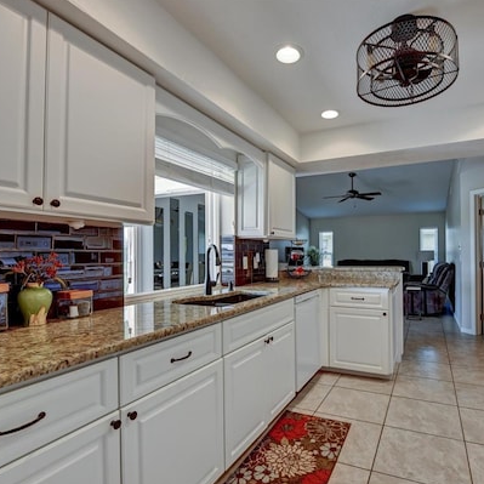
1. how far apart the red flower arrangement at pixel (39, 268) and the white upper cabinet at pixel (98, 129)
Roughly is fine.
0.58 m
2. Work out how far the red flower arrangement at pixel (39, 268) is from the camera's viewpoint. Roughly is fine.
The camera is 1.47 m from the red flower arrangement at pixel (39, 268).
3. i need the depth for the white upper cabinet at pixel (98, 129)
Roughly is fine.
Around 1.47 m.
